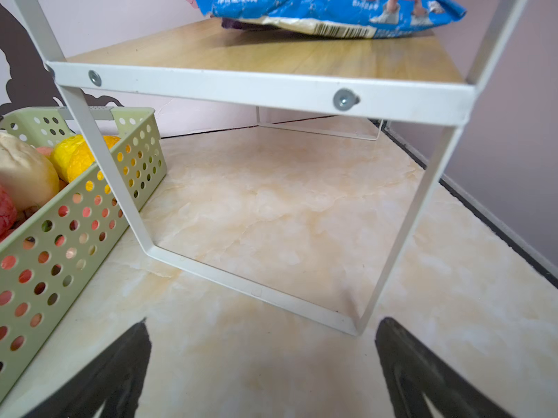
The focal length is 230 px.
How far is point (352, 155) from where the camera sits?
35.0 cm

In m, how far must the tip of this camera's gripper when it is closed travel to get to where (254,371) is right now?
0.091

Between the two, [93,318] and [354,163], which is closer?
[93,318]

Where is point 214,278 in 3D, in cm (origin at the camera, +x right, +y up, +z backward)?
(-5.9, -5.9, -21.2)

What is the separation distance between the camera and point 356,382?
16.3 cm

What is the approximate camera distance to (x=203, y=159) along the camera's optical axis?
0.350 meters

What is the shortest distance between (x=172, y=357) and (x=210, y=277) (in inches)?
2.45

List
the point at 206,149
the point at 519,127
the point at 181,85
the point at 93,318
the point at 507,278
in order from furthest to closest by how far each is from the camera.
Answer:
the point at 206,149, the point at 519,127, the point at 507,278, the point at 93,318, the point at 181,85

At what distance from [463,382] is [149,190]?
0.307m

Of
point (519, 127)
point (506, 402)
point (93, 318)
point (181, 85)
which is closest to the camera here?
point (181, 85)

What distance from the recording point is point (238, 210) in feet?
0.897

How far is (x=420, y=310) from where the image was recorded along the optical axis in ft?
0.640

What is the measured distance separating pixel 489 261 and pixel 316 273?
0.510 feet

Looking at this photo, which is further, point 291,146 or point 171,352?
point 291,146

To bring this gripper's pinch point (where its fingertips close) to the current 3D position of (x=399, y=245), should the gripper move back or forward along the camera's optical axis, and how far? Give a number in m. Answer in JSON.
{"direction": "forward", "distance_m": 0.026}

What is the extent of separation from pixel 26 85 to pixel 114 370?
0.518 m

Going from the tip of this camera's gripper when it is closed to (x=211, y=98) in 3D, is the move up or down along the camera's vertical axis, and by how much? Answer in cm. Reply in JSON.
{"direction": "up", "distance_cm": 9.3}

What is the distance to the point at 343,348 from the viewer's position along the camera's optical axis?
0.577 feet

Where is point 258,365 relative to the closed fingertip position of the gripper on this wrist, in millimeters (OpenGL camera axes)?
(-8, -56, -72)

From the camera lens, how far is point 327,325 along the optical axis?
7.31 inches

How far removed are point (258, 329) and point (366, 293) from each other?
9.3cm

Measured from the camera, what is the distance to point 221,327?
0.185 meters

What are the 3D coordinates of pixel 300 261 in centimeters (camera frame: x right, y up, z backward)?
(2.0, -4.6, -22.6)

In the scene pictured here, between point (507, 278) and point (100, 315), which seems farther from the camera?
point (507, 278)

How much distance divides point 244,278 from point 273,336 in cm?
5.3

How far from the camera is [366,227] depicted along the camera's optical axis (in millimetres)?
253

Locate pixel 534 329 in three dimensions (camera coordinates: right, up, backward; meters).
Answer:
(0.184, -0.081, -0.187)
